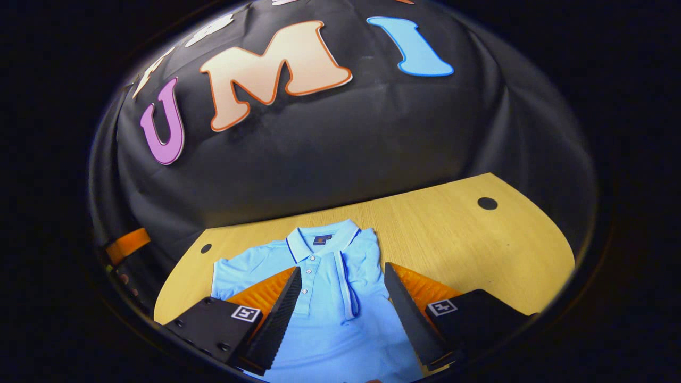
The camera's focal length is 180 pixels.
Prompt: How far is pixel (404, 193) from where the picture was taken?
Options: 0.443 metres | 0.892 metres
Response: 0.443 metres

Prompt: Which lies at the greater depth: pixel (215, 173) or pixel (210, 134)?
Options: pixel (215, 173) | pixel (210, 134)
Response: pixel (215, 173)

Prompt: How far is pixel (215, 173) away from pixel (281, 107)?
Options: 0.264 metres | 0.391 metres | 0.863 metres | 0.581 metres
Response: 0.264 metres

